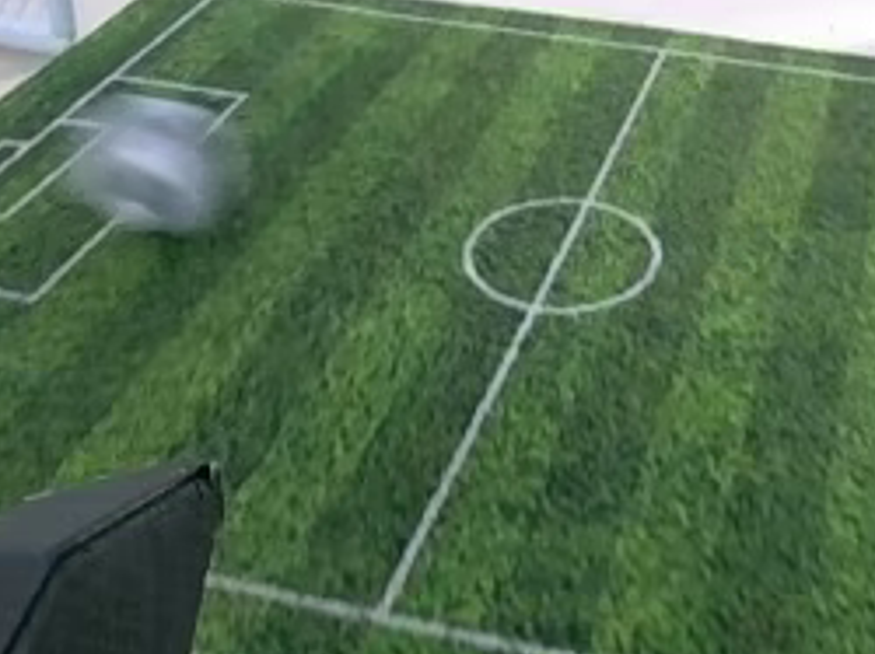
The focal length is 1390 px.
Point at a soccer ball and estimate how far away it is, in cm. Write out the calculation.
Pixel: (173, 162)
Edges: (71, 154), (245, 174)
Span in the image = √((245 − 71)² + (174 − 154)²) = 175 px
Physical span ≈ 3.0 cm
Distance from the camera = focal length × physical span / span in the image = 1390 × 3.0 / 175 = 23.8 cm
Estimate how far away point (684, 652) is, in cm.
16.0
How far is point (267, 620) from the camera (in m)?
0.163
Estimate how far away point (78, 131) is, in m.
0.261
